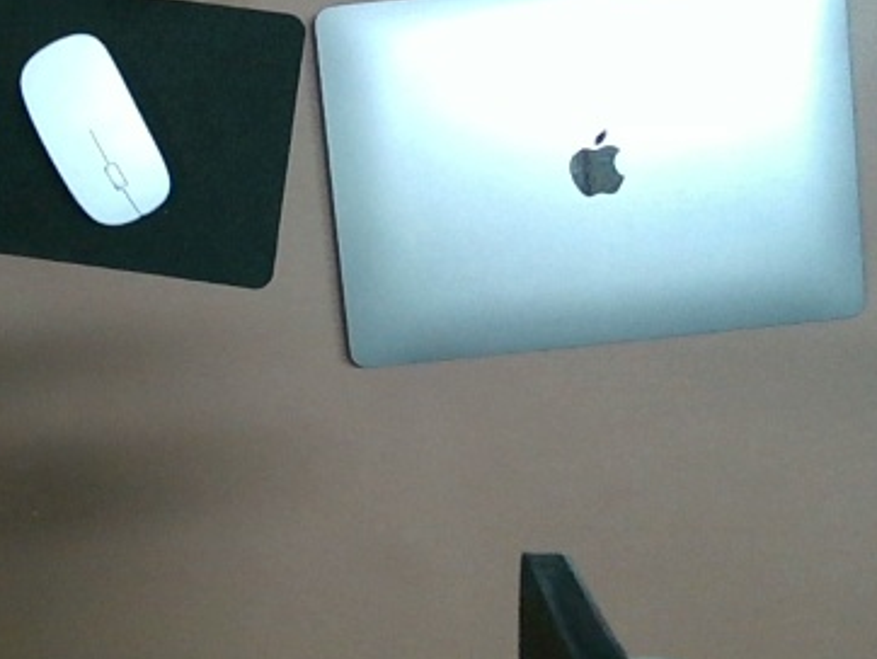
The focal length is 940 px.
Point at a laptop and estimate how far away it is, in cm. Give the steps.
Location: (582, 163)
Endpoints: (333, 189), (853, 134)
Span in the image = sqrt((853 - 333)**2 + (189 - 134)**2) = 523 px
Real span ~ 30.3 cm
Depth = focal length * real span / span in the image = 940 * 30.3 / 523 = 54.5 cm
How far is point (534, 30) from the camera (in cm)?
53.9
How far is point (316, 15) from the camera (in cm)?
54.6
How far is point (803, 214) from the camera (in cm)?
54.3
